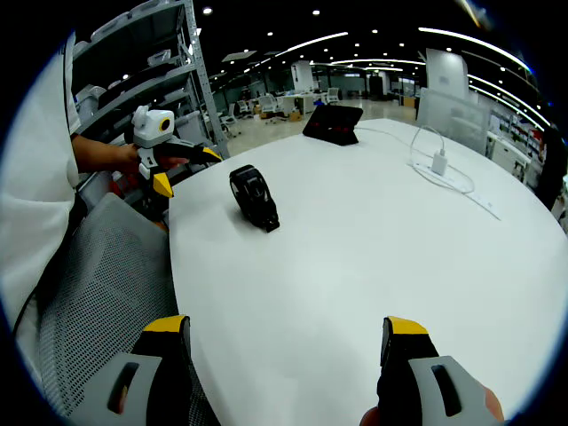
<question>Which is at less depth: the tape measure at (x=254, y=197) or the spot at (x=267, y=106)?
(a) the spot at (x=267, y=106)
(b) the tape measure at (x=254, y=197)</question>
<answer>(b) the tape measure at (x=254, y=197)</answer>
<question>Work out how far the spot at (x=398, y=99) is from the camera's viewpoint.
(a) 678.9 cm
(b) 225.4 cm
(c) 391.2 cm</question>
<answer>(c) 391.2 cm</answer>
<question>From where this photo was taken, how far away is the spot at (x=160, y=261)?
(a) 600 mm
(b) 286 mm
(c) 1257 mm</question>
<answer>(b) 286 mm</answer>
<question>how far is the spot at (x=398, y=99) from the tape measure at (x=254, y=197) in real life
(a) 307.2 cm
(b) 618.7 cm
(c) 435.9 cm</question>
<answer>(b) 618.7 cm</answer>
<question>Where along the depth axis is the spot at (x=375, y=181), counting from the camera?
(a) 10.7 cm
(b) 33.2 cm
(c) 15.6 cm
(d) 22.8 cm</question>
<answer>(b) 33.2 cm</answer>
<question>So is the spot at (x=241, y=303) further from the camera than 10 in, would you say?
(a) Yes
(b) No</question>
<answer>(b) No</answer>
